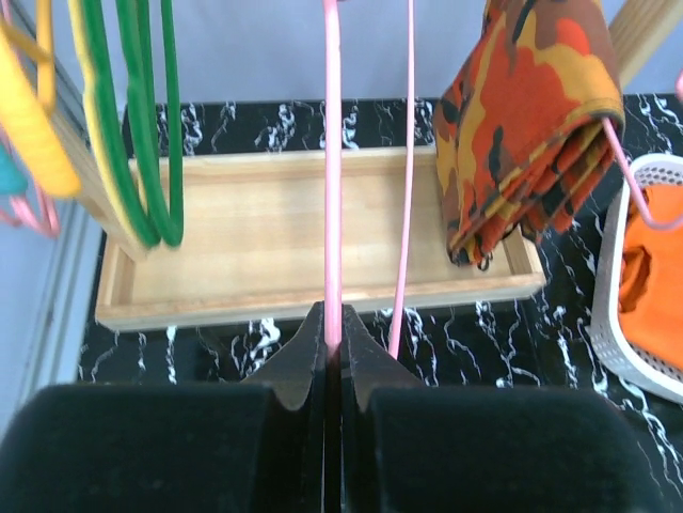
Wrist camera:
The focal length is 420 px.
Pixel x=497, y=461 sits 3.0 cm from the camera.
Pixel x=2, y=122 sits 15.1 cm from the camera.
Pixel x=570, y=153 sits 30.7 cm from the camera.
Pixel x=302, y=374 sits 8.3 cm from the camera.
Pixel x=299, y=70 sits 67.4 cm from the camera.
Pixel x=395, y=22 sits 61.2 cm from the camera.
